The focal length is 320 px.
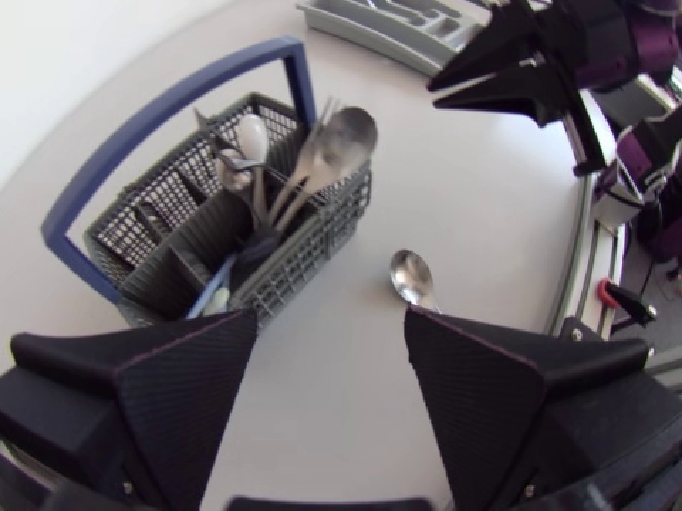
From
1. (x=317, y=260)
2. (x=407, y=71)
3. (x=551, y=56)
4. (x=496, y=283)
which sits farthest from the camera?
(x=407, y=71)

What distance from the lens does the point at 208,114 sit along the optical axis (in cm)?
42.9

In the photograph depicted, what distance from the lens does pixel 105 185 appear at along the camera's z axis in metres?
0.375

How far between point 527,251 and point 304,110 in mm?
309

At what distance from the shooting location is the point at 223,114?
0.271m

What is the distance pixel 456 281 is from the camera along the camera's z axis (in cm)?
33.8

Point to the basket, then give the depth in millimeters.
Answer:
[229, 213], 253 millimeters

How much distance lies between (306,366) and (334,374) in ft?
0.093

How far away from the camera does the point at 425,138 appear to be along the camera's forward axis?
16.52 inches

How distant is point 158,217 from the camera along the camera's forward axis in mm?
264

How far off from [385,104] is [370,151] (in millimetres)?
281

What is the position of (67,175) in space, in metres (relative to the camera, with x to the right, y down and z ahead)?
(-0.458, -0.125, 0.383)

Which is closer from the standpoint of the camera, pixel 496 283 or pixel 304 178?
pixel 304 178

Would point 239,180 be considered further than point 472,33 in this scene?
No

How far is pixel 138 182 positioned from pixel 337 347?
0.241 metres

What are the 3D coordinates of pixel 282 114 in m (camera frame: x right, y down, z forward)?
(-0.055, -0.133, 0.280)

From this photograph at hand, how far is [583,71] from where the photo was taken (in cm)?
13.0

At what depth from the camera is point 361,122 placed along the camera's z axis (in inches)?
8.18
